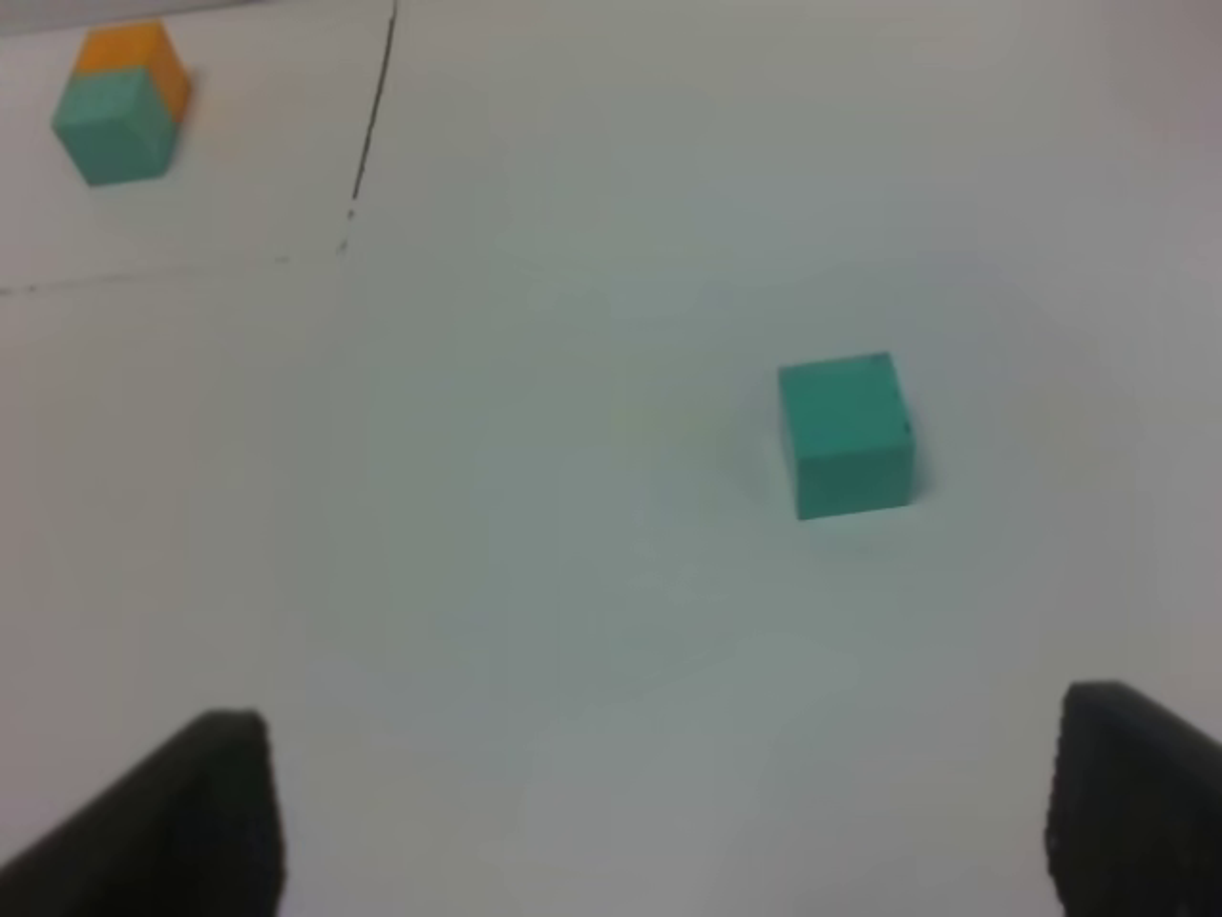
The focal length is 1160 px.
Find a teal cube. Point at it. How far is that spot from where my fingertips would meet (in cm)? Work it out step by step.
Where the fingertips would meet: pixel (639, 749), depth ≈ 12.0 cm
Teal cube: pixel (844, 436), depth ≈ 39.5 cm
Forward = object depth − fingertip depth = 39.5 − 12.0 = 27.5 cm
Right of the fingertips ≈ 7.5 cm
Down from the fingertips ≈ -3.8 cm
Distance = √(forward² + right² + down²) = √(27.5² + 7.5² + (-3.8)²) = 28.8 cm
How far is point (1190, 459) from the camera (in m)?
0.417
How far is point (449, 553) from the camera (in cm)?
42.9
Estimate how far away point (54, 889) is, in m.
0.084
